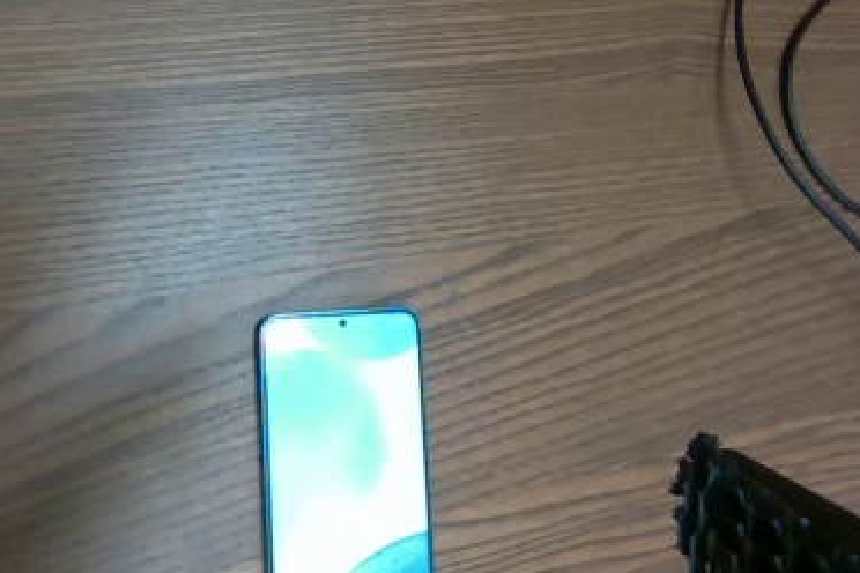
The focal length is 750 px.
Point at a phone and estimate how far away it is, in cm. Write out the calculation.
Position in the image: (347, 523)
Edges: (263, 474), (425, 467)
Span in pixels = sqrt((425 - 263)^2 + (474 - 467)^2) = 162 px
Real span: about 7.4 cm
Depth = focal length * real span / span in pixels = 750 * 7.4 / 162 = 34.3 cm
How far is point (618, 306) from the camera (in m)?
0.392
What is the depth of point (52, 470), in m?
0.303
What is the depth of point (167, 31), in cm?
33.8
